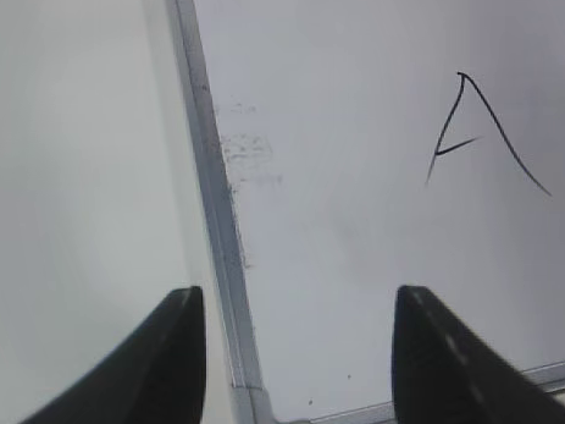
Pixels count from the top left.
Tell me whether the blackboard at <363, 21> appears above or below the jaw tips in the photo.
above
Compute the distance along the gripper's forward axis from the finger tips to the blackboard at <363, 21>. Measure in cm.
30.3
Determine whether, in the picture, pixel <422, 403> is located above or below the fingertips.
below
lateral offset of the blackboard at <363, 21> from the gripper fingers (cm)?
right: 4.3
